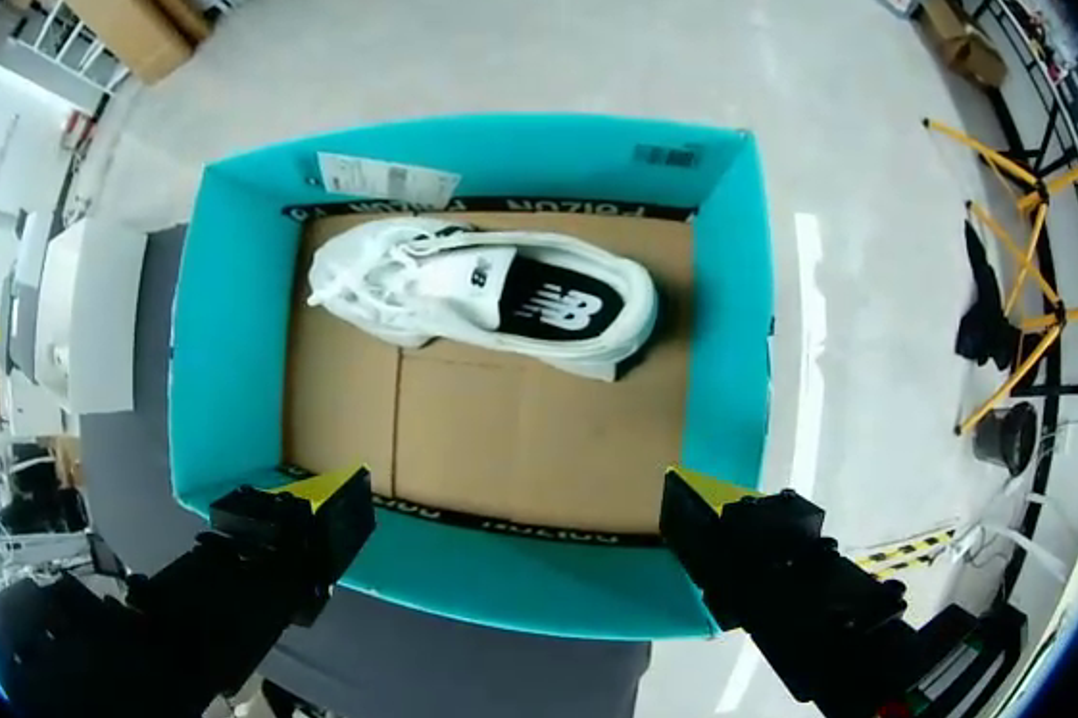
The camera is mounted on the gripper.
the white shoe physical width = 0.075 metres.
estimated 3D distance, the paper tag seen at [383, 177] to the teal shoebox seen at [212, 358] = 0.213 metres.
